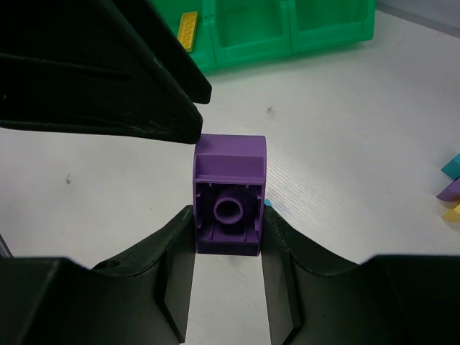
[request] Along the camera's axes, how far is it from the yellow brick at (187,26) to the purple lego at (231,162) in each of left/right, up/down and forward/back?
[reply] Right: 7.6 cm; down: 26.9 cm; back: 41.1 cm.
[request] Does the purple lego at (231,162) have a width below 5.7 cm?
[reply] Yes.
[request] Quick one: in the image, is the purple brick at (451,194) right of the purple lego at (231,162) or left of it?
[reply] Right.
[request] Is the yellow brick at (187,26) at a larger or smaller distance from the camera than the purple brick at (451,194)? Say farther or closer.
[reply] Farther.
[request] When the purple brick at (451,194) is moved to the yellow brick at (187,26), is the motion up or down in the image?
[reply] Up.
